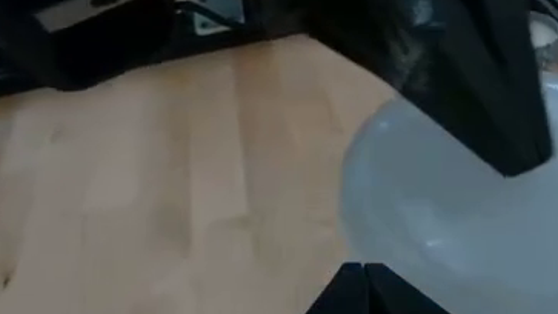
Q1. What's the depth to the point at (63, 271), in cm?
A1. 35.4 cm.

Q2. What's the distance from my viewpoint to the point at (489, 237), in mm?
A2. 121 mm.

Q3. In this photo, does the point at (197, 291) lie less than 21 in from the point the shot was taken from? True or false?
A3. True.

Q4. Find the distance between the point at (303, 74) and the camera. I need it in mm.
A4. 470 mm.

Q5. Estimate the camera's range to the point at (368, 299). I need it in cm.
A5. 8.4 cm.

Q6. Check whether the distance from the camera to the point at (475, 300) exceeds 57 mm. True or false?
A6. True.

